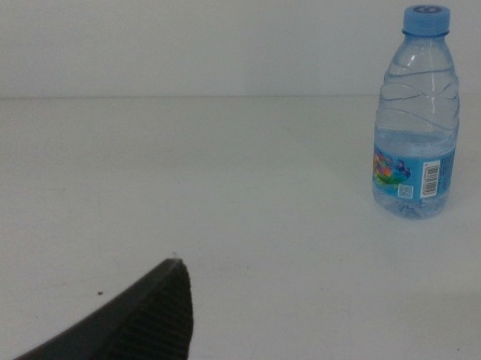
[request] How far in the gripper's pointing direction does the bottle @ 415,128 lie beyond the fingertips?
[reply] 24.7cm.
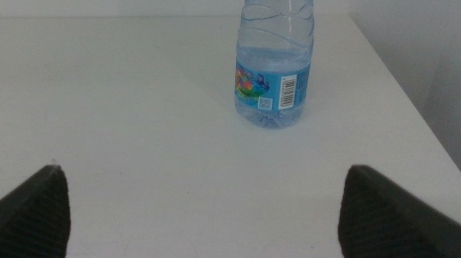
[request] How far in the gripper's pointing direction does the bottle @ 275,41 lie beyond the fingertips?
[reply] 24.8cm.
